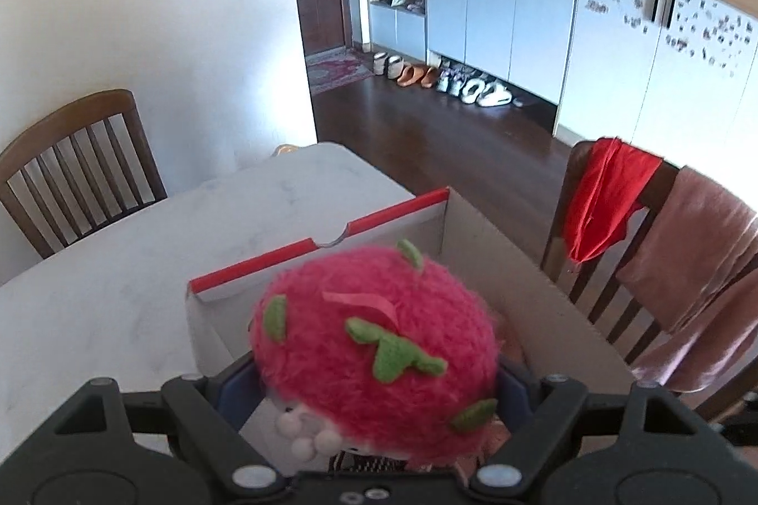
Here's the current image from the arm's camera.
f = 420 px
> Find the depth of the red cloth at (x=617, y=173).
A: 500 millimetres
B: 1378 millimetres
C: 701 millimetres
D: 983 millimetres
A
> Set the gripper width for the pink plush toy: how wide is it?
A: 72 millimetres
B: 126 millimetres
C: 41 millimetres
A
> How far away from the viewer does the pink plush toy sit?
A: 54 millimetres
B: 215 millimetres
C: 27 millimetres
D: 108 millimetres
D
